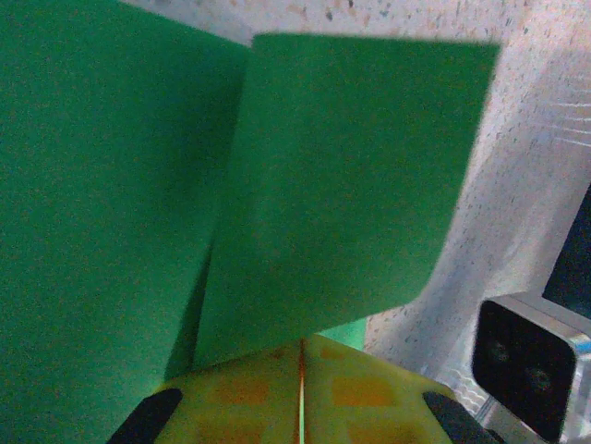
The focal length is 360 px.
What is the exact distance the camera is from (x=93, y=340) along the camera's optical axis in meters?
0.053

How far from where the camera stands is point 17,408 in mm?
49

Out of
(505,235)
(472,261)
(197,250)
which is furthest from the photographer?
(505,235)

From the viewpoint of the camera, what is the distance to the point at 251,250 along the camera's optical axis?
6.2 centimetres

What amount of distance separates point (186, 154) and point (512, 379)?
6.03 inches

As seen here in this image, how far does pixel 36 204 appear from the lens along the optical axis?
4.2 cm

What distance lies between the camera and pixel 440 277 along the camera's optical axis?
0.161 m

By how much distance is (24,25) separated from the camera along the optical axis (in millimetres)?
36

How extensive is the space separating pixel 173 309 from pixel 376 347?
9.5cm

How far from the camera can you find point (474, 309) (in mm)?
233

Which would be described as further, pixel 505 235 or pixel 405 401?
pixel 505 235

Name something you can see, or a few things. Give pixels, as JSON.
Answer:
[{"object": "green paper", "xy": [342, 185]}]

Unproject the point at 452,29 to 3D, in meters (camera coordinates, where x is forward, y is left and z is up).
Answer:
(0.096, -0.042, 0.052)

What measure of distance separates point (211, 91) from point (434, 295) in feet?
0.474

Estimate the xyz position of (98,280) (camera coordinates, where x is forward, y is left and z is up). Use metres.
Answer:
(0.050, 0.028, -0.008)

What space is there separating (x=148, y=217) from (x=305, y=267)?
30 mm

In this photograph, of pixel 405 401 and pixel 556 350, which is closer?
pixel 405 401

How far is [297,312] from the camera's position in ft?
0.237
